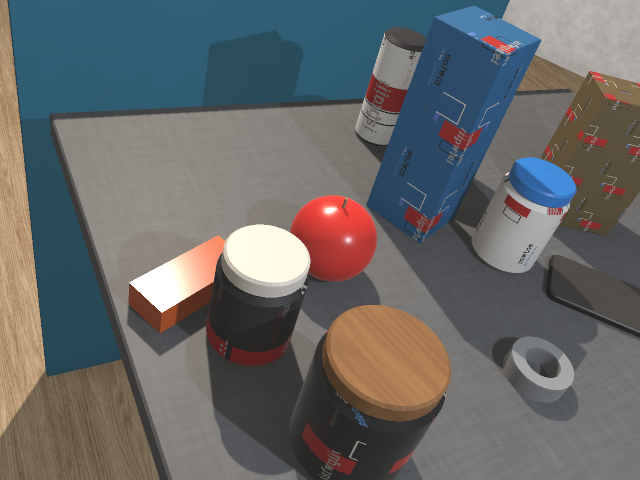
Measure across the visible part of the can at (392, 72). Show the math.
Actual size ≈ 13.8 cm
Edge pixels: (369, 143), (407, 29)
Apparent size = √((407 − 369)² + (143 − 29)²) = 120 px
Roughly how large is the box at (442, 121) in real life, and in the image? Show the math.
Actual size ≈ 22.2 cm
Edge pixels: (392, 223), (494, 16)
Apparent size = √((494 − 392)² + (223 − 16)²) = 231 px
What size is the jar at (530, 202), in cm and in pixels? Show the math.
Actual size ≈ 11.7 cm
Edge pixels: (495, 268), (552, 164)
Apparent size = √((552 − 495)² + (268 − 164)²) = 119 px
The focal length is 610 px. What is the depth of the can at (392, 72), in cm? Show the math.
Depth = focal length × actual size ÷ apparent size = 610 × 13.8 ÷ 120 = 70.2 cm
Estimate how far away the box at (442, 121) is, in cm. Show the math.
Depth = focal length × actual size ÷ apparent size = 610 × 22.2 ÷ 231 = 58.6 cm
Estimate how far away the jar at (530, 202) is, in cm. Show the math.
Depth = focal length × actual size ÷ apparent size = 610 × 11.7 ÷ 119 = 60.0 cm
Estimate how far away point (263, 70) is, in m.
1.00
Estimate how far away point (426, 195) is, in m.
0.61
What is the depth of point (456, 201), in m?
0.65
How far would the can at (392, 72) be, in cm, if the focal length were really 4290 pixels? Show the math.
Depth = focal length × actual size ÷ apparent size = 4290 × 13.8 ÷ 120 = 493.4 cm
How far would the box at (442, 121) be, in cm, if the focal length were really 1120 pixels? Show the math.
Depth = focal length × actual size ÷ apparent size = 1120 × 22.2 ÷ 231 = 107.6 cm
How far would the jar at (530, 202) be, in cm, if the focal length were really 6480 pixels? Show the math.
Depth = focal length × actual size ÷ apparent size = 6480 × 11.7 ÷ 119 = 637.1 cm
